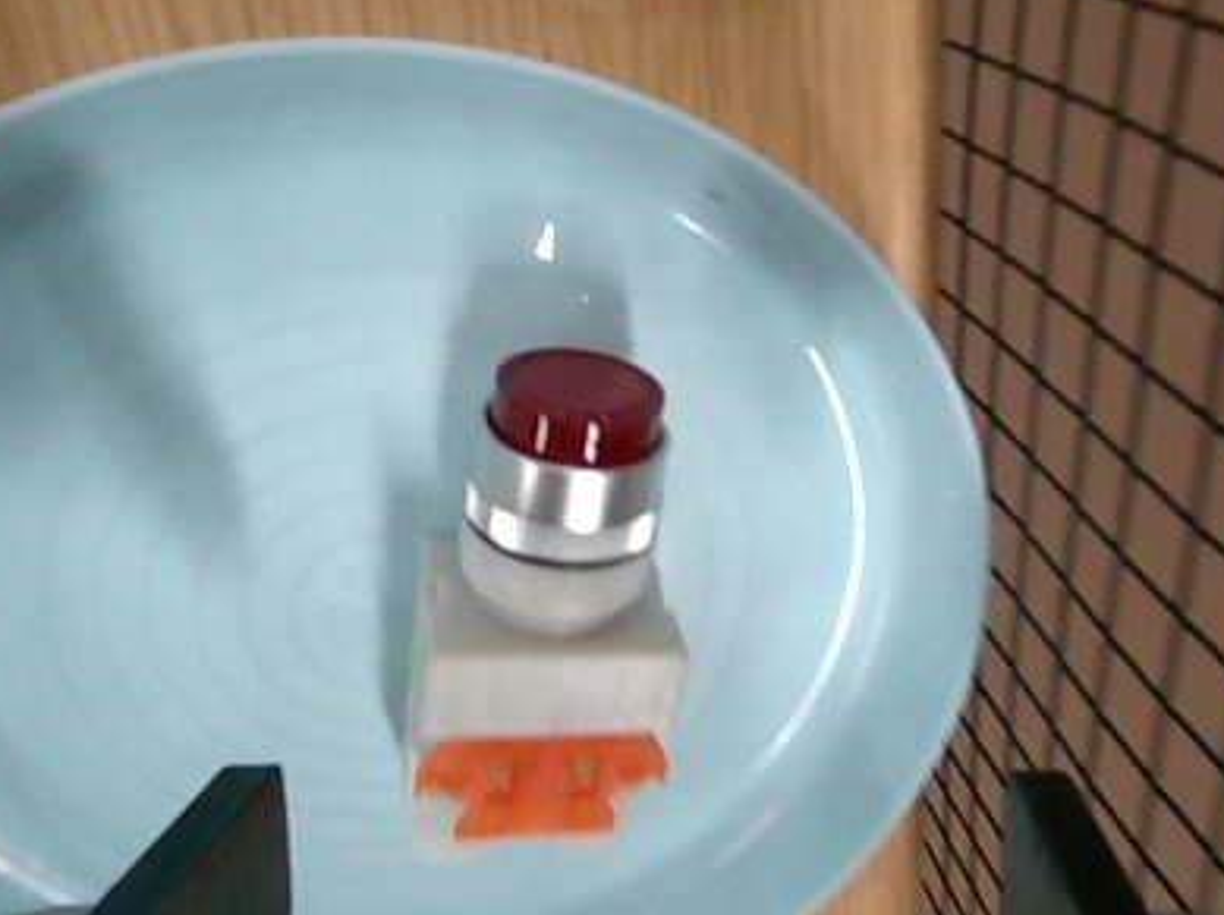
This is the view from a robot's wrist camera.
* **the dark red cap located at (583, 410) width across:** 2.3 centimetres.
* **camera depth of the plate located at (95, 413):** 16.9 centimetres.
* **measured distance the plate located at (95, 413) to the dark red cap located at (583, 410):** 6.9 centimetres.
